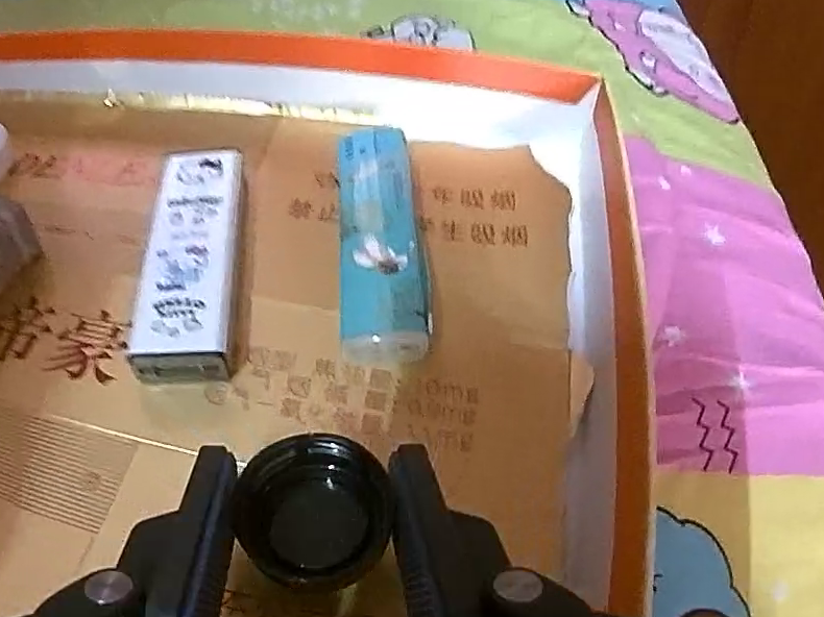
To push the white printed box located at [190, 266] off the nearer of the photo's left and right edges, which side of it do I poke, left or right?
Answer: right
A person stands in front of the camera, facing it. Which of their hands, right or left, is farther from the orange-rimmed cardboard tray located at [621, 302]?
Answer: right
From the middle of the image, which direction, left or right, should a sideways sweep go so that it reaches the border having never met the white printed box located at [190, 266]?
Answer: right
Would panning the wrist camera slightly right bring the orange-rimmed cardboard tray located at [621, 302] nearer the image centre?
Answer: yes
